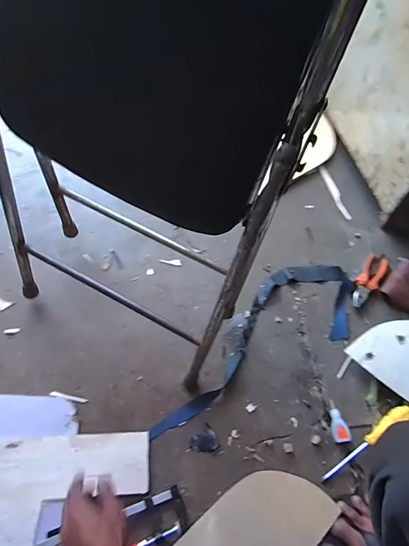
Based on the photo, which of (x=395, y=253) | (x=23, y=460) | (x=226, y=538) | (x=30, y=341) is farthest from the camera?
(x=395, y=253)

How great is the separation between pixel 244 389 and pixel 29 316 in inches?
19.63

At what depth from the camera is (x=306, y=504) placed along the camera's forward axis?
0.606 m

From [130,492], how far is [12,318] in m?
0.444

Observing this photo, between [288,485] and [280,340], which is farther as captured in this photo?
[280,340]

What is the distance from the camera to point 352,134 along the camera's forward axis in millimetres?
902

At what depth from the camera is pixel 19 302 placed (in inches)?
30.78

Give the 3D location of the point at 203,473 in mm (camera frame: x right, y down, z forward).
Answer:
(-2, 385, 653)

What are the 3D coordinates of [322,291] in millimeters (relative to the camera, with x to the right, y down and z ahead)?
(276, 44, 809)

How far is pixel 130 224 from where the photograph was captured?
0.648m

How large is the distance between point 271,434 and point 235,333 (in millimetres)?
215

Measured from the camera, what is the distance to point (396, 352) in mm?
711

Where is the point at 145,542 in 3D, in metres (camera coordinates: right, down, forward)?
(-0.102, 0.466, 0.587)

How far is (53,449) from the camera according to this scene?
64.5 cm

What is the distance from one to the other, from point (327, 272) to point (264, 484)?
47.3 cm

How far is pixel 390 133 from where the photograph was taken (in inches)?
30.69

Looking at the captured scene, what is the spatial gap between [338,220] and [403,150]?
21.3cm

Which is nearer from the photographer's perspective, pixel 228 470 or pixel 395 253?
pixel 228 470

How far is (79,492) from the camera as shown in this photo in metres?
0.487

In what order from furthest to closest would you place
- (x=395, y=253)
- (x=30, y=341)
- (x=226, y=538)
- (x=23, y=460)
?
(x=395, y=253) → (x=30, y=341) → (x=23, y=460) → (x=226, y=538)

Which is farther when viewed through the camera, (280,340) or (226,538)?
(280,340)

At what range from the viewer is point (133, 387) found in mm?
714

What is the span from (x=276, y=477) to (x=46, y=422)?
0.448m
